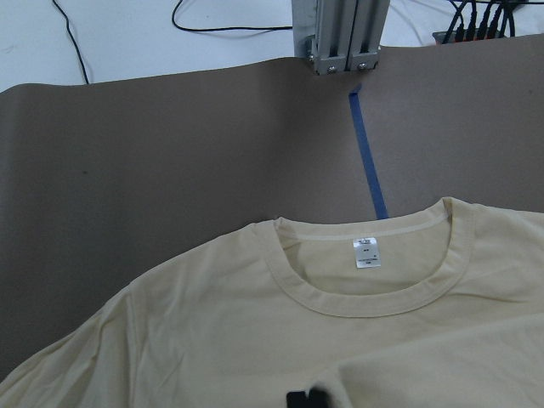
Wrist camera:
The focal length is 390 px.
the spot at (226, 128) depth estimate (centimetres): 40.5
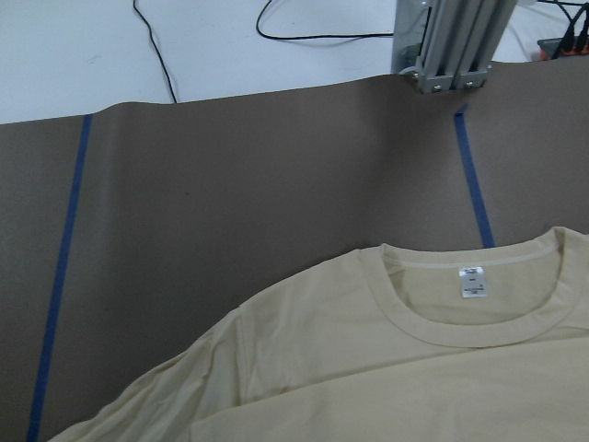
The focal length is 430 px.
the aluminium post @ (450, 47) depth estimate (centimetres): 39.0
